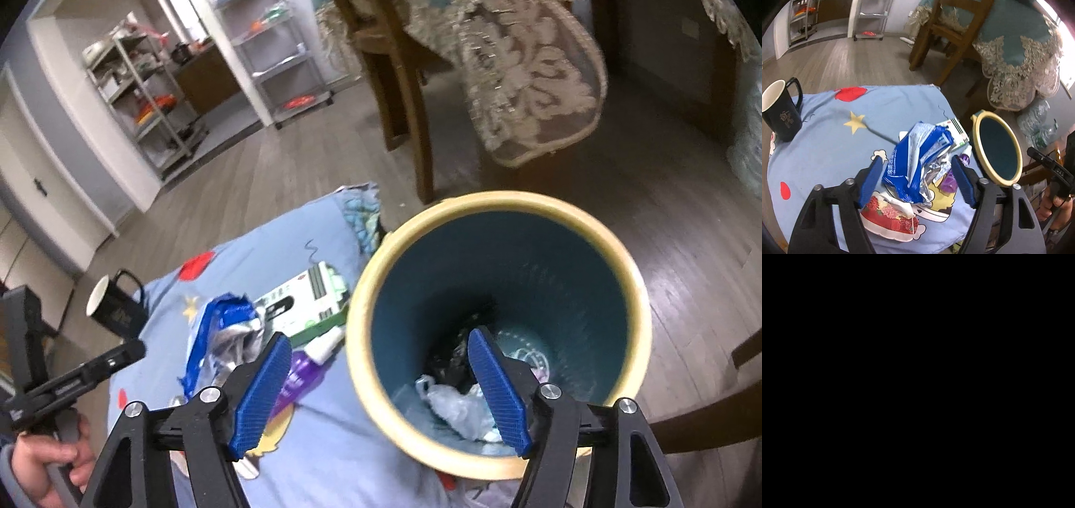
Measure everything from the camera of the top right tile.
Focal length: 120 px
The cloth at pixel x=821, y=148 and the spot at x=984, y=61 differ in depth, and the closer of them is the cloth at pixel x=821, y=148.
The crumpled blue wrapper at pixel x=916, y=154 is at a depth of 17.8 centimeters.
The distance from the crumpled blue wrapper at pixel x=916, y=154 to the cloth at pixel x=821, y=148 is 18.7 centimeters.
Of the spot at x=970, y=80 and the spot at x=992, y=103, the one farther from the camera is the spot at x=970, y=80.
